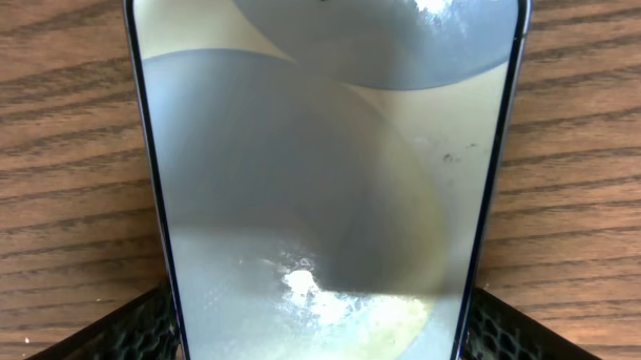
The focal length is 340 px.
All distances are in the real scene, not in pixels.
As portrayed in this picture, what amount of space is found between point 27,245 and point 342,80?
0.094 m

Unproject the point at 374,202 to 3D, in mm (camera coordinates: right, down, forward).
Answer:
(12, 5, 79)

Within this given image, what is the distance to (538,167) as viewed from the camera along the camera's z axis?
0.082 metres

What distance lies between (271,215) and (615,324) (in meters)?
0.105

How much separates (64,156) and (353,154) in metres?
0.070

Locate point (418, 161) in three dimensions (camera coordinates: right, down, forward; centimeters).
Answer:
(2.2, -0.4, 7.5)

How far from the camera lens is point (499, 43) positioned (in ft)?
0.218

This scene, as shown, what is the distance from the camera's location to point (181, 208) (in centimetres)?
7.9

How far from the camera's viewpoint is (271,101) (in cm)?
7.1

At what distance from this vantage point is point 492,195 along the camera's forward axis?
82 millimetres

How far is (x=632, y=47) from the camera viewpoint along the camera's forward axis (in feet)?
0.237

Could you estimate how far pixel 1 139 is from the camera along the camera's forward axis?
8.1 centimetres

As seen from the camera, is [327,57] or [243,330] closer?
[327,57]

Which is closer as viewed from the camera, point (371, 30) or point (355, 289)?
point (371, 30)

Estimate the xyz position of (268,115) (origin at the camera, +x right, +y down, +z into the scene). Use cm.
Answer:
(-1.1, -1.4, 7.2)

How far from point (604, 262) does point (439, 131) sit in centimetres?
6.4

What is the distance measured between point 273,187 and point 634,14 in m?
0.084

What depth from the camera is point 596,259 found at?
9.0 centimetres

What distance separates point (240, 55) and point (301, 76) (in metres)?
0.013

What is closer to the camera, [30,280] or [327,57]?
[327,57]

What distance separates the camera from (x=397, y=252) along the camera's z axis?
0.083 m
